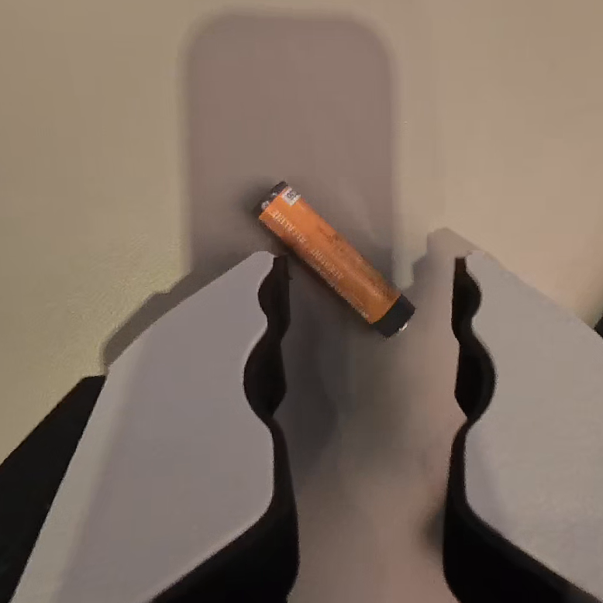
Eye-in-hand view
1. Guess how far point (9, 51) is from the lens. Give it in millimetres. Leave out the unit.
143
2. Guess how far point (197, 566) is from the lens. Give it in millimetres. Leave out the unit.
69
3. Guess how far point (249, 174) is from the lens. Give it in millimetres. Leave out the unit.
148
4. Guess how far point (293, 263) is from the lens. Give it in millimetres. Leave out the unit.
150
